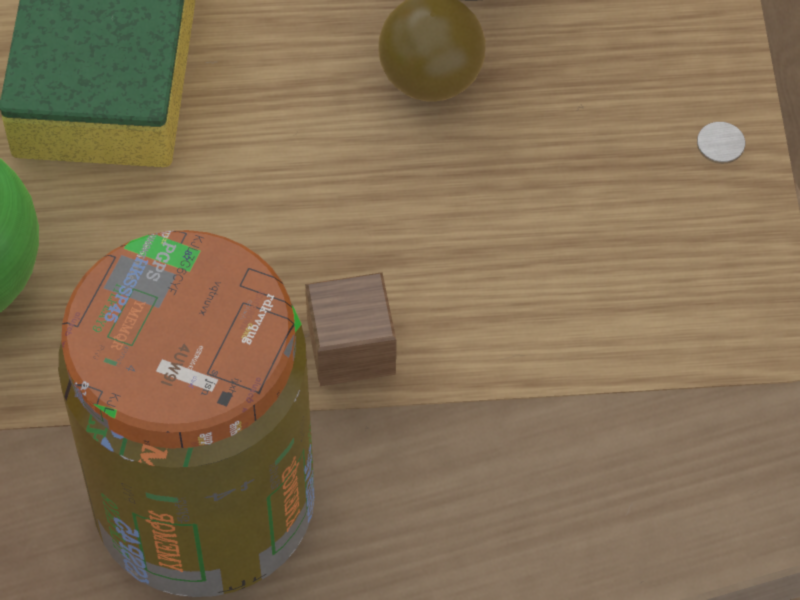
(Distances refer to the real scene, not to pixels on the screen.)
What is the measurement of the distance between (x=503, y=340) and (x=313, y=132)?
0.12m

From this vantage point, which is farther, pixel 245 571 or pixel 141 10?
pixel 141 10

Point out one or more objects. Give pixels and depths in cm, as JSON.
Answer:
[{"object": "ball", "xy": [431, 48], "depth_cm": 91.8}, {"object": "cube", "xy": [351, 329], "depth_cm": 86.4}]

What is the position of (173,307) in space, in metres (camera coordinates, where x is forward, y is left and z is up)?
(0.753, 0.072, -0.002)

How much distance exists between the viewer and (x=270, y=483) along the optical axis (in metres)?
0.78

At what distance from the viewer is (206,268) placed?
0.76m

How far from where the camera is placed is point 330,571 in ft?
2.78

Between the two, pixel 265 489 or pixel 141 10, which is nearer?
pixel 265 489

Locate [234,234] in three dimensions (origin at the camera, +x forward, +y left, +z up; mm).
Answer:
(919, 65, 26)

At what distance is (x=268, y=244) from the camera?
3.009 feet

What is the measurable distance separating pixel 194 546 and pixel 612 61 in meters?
0.29

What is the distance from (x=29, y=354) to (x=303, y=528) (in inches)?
5.19

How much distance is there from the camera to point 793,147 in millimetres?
1534

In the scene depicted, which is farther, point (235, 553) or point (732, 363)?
point (732, 363)

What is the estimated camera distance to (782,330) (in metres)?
0.90

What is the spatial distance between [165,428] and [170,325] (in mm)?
36

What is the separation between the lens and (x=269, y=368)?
2.435 feet

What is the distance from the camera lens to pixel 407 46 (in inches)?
36.22
